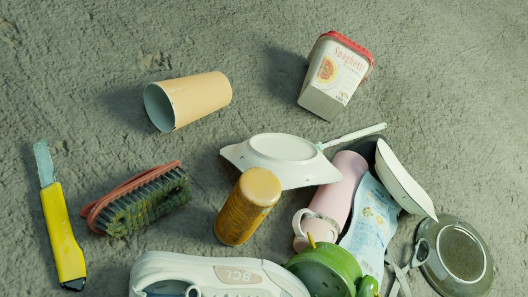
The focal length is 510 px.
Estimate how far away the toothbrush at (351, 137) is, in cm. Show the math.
Edge pixels: (317, 148), (386, 123)
Physical size parallel to the image plane ≈ 13.9 cm
Size in the image = √((386 - 317)² + (148 - 123)²) = 73 px
Depth = focal length × physical size / size in the image = 510 × 13.9 / 73 = 97.1 cm
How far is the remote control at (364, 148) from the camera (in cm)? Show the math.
Edge pixels: (342, 149), (391, 145)
Physical size parallel to the image plane ≈ 9.1 cm
Size in the image = √((391 - 342)² + (149 - 145)²) = 49 px
Depth = focal length × physical size / size in the image = 510 × 9.1 / 49 = 94.7 cm
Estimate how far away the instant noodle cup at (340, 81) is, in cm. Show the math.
Edge pixels: (353, 40), (309, 111)
Physical size parallel to the image plane ≈ 15.3 cm
Size in the image = √((353 - 309)² + (111 - 40)²) = 84 px
Depth = focal length × physical size / size in the image = 510 × 15.3 / 84 = 92.9 cm
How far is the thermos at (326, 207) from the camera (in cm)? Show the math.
Edge pixels: (353, 151), (299, 252)
Physical size parallel to the image plane ≈ 18.6 cm
Size in the image = √((353 - 299)² + (252 - 151)²) = 115 px
Depth = focal length × physical size / size in the image = 510 × 18.6 / 115 = 82.5 cm
